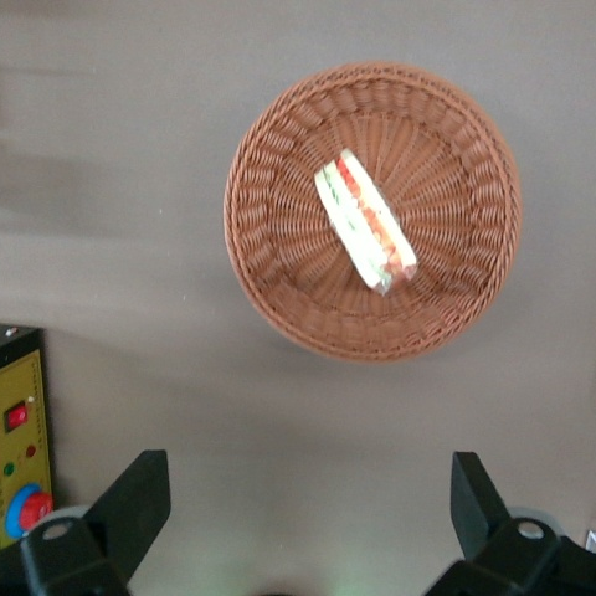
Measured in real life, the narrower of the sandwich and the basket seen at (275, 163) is the sandwich.
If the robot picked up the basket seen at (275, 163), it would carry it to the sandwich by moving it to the right in the frame.
